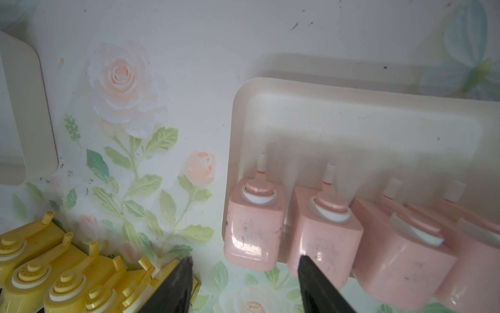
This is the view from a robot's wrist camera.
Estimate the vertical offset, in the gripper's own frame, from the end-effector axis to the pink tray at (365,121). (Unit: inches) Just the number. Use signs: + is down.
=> -1.5
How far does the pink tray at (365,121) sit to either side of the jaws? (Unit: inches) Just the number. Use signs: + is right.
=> 5.3
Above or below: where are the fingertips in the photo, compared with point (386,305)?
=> above
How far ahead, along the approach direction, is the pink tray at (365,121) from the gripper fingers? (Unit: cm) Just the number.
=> 13.6
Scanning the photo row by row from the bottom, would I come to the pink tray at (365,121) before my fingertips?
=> no
